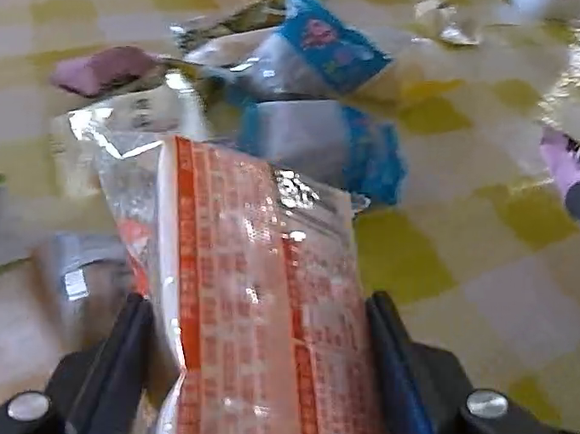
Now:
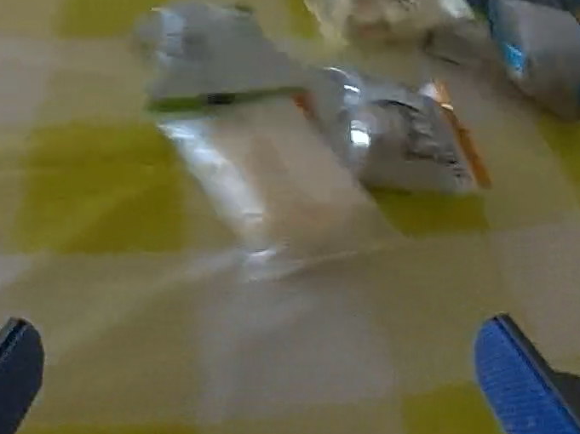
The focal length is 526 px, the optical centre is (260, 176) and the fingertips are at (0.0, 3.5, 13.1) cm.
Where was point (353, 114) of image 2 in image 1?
[67, 280]
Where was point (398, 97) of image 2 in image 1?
[108, 254]
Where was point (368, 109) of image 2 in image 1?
[79, 273]
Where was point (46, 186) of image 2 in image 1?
out of view
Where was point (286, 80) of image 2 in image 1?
[13, 254]
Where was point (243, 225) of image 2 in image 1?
out of view
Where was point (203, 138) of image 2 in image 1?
out of view
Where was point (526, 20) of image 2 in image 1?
[279, 124]
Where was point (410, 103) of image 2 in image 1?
[122, 258]
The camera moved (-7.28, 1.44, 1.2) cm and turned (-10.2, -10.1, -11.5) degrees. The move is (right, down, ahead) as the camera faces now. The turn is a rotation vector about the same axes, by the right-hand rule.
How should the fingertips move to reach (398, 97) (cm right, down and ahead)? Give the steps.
In image 1: (108, 254)
Lens distortion: small
Without the rotation = (108, 254) rotated by (10.2, 10.1, 11.5) degrees = (202, 138)
Shift in x = 202 - 398 = -196 px
Pixels from centre = 202 - 260 = -58 px
Depth = (focal length * move right - pixels from centre * move ahead) / shift = (526 * (-7.28) - (-58) * 1.2) / (-196) = (-3829.28 - (-69.6)) / (-196) = -3759.68 / (-196) = 19.2 cm
Right of the camera ~ 5.2 cm
Down from the camera ~ -3.0 cm
Offset = (right, down, depth) - fingertips = (5.2, -3.0, 19.2) - (0.0, 3.5, 13.1) = (5.2, -6.5, 6.1) cm
Between the fingers? no
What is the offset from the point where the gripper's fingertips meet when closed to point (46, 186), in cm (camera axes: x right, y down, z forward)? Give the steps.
In image 1: out of view, so can't triangulate
Estimated depth ~ 17.1 cm
Right of the camera ~ -7.4 cm
Down from the camera ~ 0.4 cm
Offset = (right, down, depth) - fingertips = (-7.4, 0.4, 17.1) - (0.0, 3.5, 13.1) = (-7.4, -3.1, 4.0) cm
Between the fingers? no
